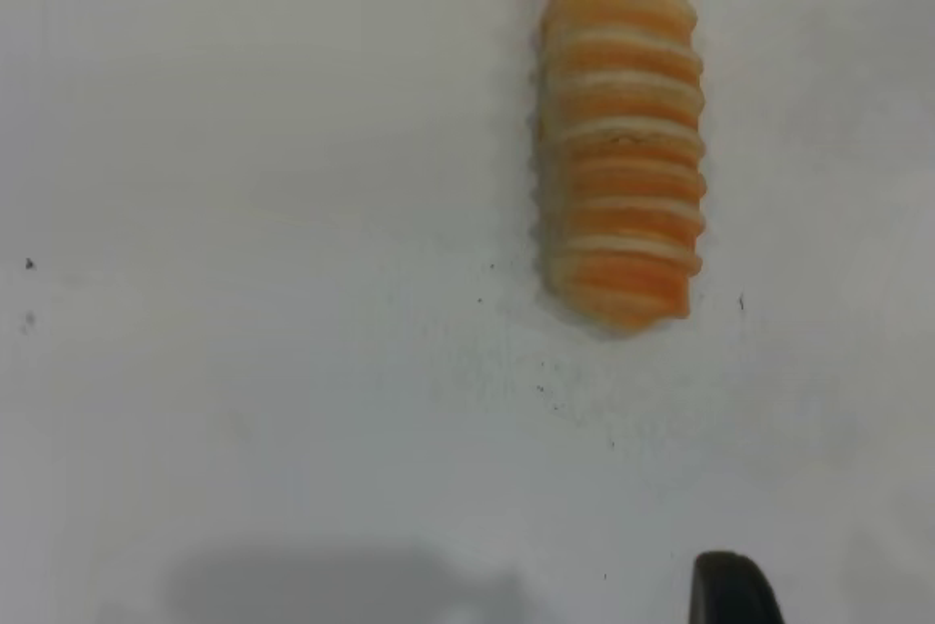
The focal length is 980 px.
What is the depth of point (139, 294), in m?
0.36
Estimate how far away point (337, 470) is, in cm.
36.6
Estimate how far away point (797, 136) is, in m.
0.42
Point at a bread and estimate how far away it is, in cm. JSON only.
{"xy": [621, 149], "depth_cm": 36.6}
